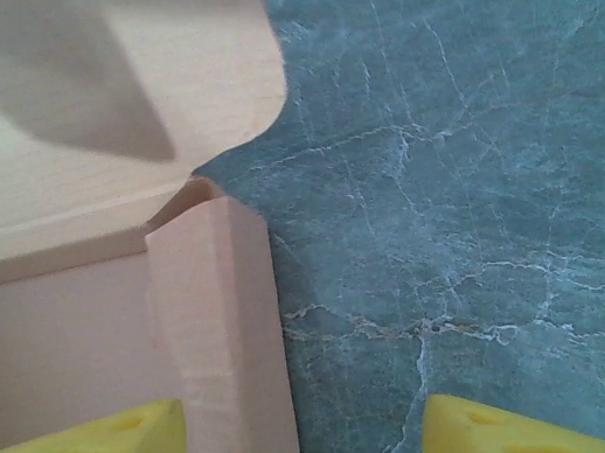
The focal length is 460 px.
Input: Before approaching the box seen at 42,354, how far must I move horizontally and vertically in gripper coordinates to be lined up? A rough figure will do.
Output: left 100 millimetres; down 42 millimetres
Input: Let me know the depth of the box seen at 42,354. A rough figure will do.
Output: about 175 millimetres
